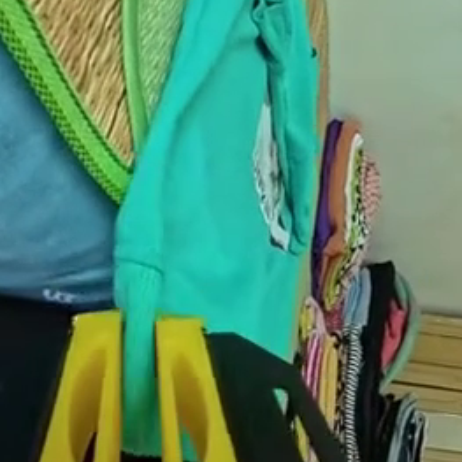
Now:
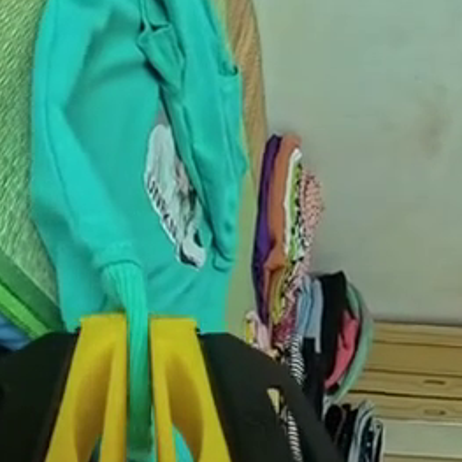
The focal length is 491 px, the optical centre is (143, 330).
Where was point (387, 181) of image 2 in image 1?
[444, 172]
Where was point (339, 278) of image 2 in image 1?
[388, 268]
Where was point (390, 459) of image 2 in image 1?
[430, 453]
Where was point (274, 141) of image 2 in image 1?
[336, 125]
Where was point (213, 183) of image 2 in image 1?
[301, 165]
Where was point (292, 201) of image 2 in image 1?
[353, 187]
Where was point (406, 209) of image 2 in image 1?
[461, 202]
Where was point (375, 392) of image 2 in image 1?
[417, 384]
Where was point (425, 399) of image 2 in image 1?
out of view
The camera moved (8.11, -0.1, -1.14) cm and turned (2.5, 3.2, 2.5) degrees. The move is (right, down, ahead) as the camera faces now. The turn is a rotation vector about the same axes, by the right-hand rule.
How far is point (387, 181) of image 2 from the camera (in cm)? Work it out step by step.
Same point in image 1: (444, 172)
Lens distortion: too large to triangulate
Depth by eye ≈ 158.3 cm
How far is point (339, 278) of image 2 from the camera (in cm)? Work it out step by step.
Same point in image 1: (388, 268)
Lens distortion: too large to triangulate
Depth by eye ≈ 199.0 cm
